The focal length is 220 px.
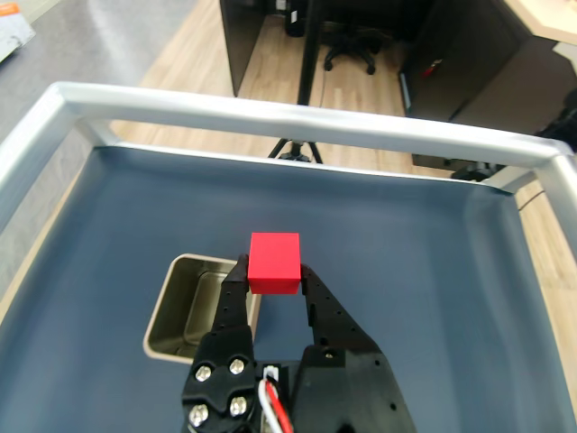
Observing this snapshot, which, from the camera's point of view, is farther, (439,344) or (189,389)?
(439,344)

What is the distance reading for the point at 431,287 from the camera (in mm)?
307

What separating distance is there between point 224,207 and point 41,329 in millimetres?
264

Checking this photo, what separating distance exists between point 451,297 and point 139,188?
48.8 cm

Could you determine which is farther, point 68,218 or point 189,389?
point 68,218

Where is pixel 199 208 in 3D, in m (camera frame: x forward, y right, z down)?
(0.345, -0.128, -0.011)

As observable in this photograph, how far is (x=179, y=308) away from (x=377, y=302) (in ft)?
0.813

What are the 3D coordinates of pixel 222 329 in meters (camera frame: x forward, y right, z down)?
(0.091, -0.025, 0.047)

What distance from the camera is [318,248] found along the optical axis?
325 millimetres

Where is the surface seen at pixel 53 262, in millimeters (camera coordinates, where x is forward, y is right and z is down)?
(295, -308, 62)

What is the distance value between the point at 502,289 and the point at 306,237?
0.285 m

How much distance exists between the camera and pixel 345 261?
1.047 ft

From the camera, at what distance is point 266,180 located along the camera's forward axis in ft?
1.228

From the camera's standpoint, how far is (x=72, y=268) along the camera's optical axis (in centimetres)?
29.4

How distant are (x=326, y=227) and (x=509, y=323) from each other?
0.269m

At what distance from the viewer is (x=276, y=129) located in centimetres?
30.4

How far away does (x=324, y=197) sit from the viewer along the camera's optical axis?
36.5 centimetres

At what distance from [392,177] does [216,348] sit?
0.394 meters

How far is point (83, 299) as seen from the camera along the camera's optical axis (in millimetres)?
278

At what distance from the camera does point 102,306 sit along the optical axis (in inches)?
10.92
